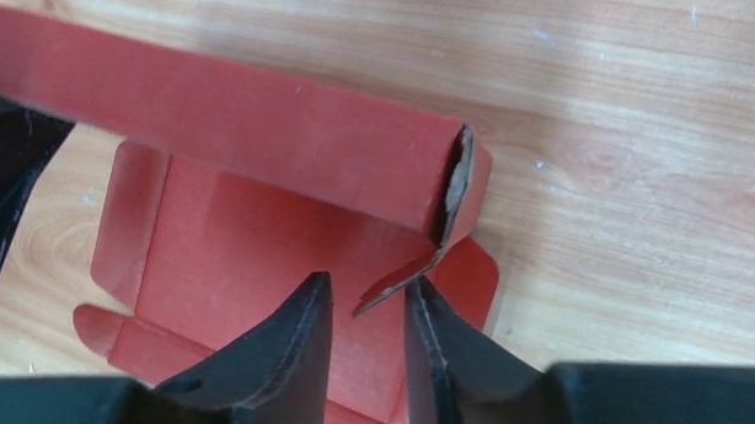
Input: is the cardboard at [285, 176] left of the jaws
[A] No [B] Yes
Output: B
